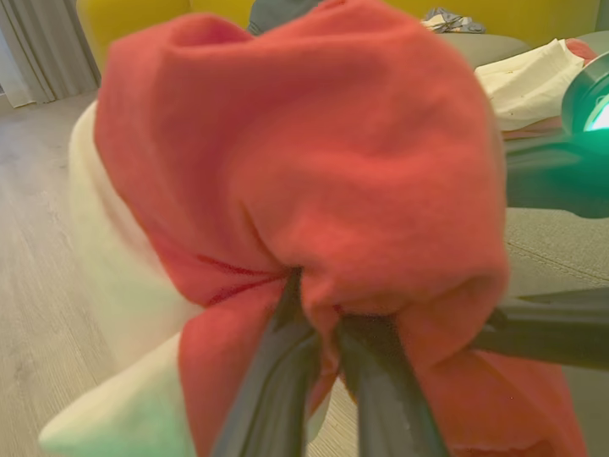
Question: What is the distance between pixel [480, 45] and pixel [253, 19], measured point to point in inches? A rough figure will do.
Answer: 48

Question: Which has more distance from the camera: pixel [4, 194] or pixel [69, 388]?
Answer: pixel [4, 194]

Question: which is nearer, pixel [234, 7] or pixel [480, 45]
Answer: pixel [480, 45]

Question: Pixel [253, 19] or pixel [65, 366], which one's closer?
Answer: pixel [65, 366]

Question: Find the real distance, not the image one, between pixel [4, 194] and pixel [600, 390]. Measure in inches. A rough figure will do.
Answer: 78

